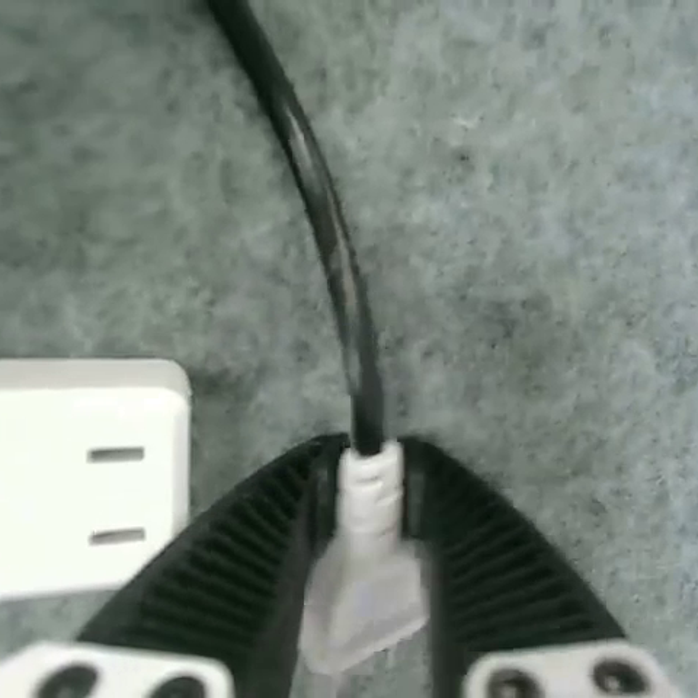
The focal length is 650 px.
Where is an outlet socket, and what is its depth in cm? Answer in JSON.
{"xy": [55, 482], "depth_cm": 8.6}
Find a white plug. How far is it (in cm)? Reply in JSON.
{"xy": [365, 559], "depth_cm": 11.7}
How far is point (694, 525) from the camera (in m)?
0.152
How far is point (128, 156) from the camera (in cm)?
9.7
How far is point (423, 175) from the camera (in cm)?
11.2
